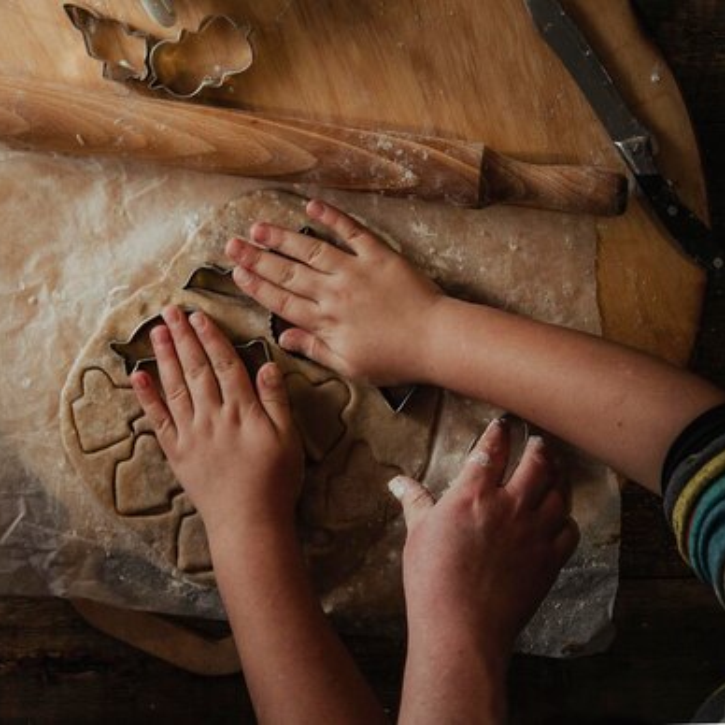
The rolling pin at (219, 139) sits 84.3 cm from the camera.
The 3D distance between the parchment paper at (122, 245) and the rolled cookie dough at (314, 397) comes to 13.4 cm.
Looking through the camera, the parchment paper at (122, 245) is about 87.3 cm away.
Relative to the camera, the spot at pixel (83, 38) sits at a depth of 84.9 cm.
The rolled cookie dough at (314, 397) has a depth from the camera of 88.3 cm.
